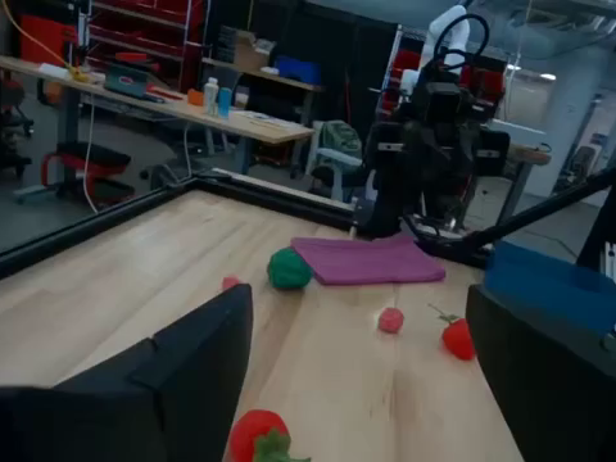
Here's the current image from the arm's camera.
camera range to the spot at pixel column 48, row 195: 9 feet.
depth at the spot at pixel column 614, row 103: 14 feet.
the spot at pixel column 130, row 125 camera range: 14 feet.
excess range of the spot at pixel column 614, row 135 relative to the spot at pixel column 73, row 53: 6 feet.
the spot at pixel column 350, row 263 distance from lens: 2 feet.
